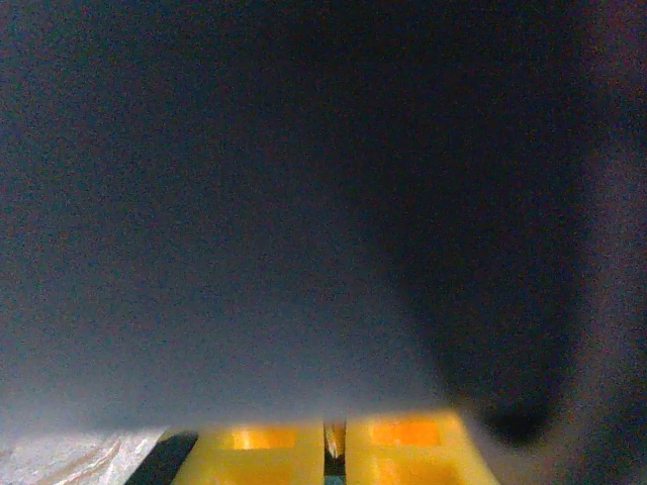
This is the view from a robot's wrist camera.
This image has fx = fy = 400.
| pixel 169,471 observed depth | 5.4 centimetres |
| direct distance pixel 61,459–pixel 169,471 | 6.9 centimetres |
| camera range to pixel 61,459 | 9.9 centimetres |
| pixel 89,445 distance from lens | 10.9 centimetres |
